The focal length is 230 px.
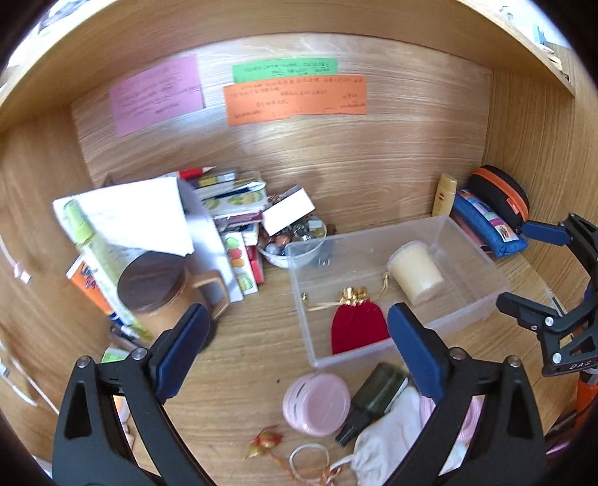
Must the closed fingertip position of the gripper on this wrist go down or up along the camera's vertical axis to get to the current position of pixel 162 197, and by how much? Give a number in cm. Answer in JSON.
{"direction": "up", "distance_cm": 7.0}

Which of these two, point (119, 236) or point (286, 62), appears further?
point (286, 62)

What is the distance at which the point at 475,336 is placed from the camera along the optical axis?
0.225 meters

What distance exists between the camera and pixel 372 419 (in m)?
0.157

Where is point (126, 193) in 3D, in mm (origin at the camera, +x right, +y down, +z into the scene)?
(-146, -41, 151)

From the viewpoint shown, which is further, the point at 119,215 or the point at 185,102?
the point at 185,102

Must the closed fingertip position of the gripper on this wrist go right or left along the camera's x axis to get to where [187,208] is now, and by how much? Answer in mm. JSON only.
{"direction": "left", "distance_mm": 109}

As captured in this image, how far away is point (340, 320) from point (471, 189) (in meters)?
0.407

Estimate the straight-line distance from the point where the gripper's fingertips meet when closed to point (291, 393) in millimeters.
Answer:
106

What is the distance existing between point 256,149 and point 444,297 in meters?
0.357

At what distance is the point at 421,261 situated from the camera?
261 millimetres

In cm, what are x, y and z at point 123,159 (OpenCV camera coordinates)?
(-27.7, -13.0, 26.6)

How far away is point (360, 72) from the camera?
267 mm

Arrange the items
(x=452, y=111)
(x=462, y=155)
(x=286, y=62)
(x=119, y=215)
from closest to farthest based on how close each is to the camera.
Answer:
(x=119, y=215) → (x=286, y=62) → (x=452, y=111) → (x=462, y=155)

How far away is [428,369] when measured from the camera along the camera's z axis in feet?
0.210

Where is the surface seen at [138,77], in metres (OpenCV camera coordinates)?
(-0.226, -0.231, 0.199)

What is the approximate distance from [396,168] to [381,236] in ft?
0.523

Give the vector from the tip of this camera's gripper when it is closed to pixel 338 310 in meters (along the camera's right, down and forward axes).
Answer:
(0.046, 0.046, 0.132)

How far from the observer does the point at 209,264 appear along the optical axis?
0.871ft

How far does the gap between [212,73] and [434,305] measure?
0.446m

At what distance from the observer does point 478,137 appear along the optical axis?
35.6 centimetres

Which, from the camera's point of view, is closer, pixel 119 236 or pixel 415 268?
pixel 119 236

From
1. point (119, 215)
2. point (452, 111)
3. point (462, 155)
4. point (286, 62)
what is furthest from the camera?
point (462, 155)

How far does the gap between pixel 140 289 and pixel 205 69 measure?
286mm

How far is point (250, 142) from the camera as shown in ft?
1.016

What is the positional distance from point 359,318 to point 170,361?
0.230 meters

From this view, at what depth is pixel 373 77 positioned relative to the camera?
273mm
